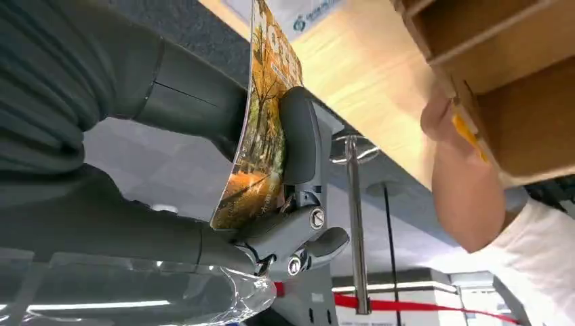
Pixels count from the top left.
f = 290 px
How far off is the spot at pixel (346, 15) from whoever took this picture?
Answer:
23 cm
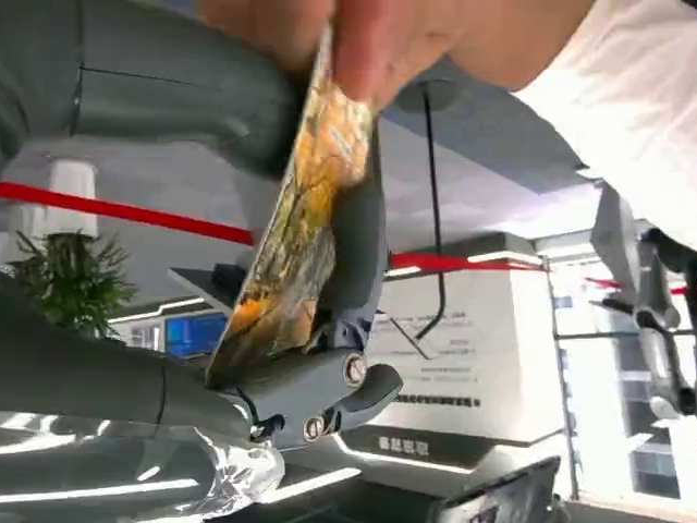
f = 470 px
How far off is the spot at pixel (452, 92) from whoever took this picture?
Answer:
223 cm
